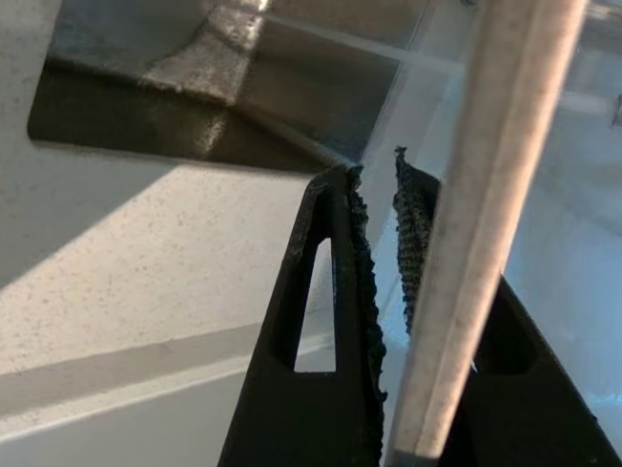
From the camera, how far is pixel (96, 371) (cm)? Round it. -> 47cm
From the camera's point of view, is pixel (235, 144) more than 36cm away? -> Yes
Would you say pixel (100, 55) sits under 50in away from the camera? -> Yes
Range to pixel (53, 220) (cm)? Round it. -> 39cm
